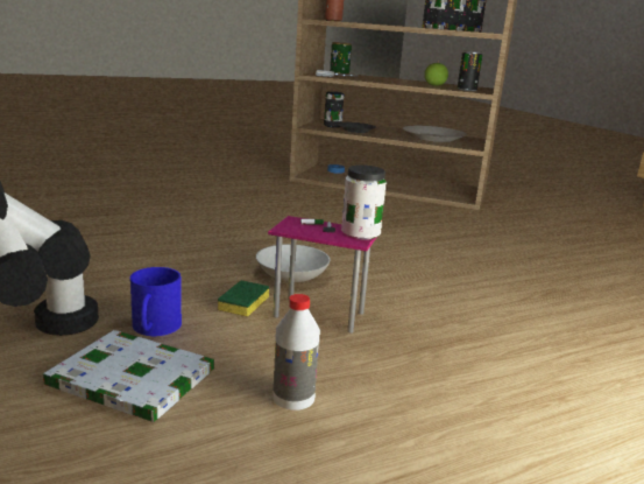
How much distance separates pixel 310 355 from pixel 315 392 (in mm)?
83

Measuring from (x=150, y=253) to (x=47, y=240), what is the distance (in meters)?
0.448

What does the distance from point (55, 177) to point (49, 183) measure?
0.247ft

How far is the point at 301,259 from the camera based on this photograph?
4.725ft

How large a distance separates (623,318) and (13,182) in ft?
5.917

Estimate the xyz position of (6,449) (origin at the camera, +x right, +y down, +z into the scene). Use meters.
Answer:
(-0.413, 0.271, 0.790)

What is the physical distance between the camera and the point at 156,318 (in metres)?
1.079

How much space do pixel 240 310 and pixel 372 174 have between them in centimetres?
37.4

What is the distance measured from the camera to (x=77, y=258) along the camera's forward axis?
3.418 feet

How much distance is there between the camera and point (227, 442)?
2.725ft

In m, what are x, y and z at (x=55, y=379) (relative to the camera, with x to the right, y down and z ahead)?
(-0.404, 0.208, 0.915)

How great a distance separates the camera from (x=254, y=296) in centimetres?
121.1

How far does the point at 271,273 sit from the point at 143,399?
49.2cm

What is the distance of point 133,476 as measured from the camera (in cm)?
75.9

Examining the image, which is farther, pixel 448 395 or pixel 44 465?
pixel 448 395

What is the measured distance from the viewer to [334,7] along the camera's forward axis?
6.860 ft

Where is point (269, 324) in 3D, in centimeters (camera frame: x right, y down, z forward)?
(-10.1, 16.0, 115.9)

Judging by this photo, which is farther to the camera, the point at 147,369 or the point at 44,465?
the point at 147,369

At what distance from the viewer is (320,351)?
107.7 cm

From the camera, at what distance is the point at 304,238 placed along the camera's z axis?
3.641 ft
